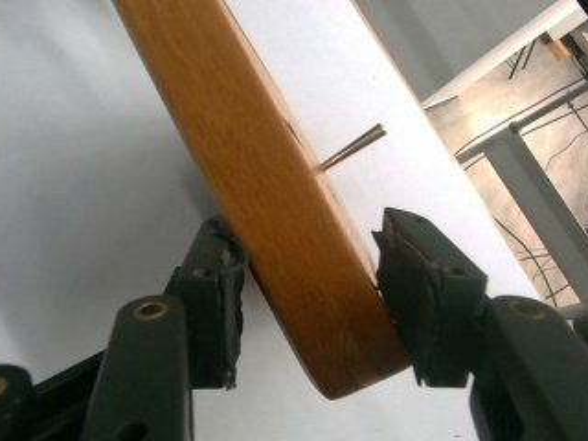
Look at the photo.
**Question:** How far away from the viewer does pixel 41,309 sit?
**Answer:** Around 144 mm

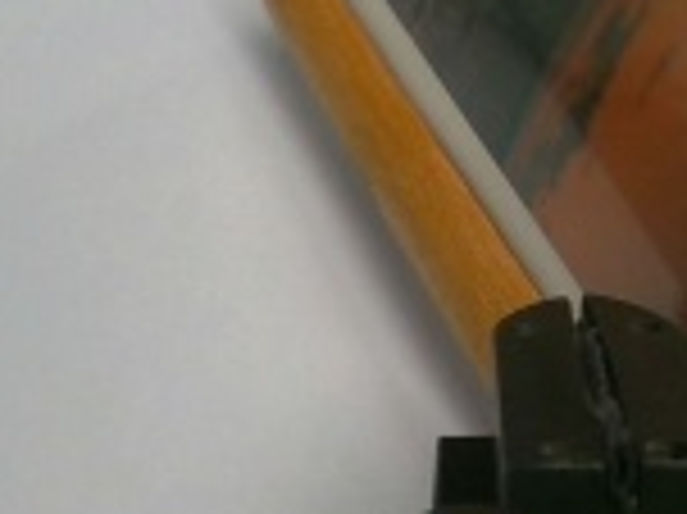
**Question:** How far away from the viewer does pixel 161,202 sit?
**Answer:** Around 160 mm

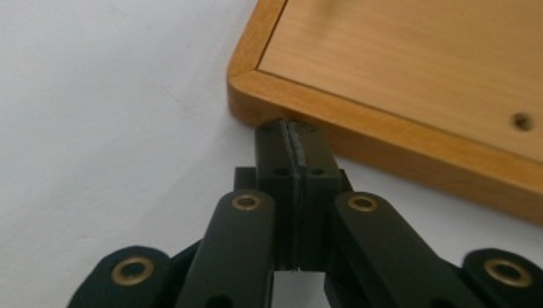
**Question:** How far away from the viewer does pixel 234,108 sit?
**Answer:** Around 116 mm

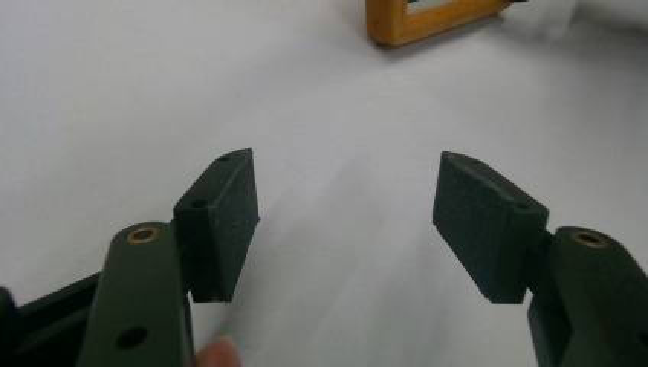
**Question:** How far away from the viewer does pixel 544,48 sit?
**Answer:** Around 225 mm

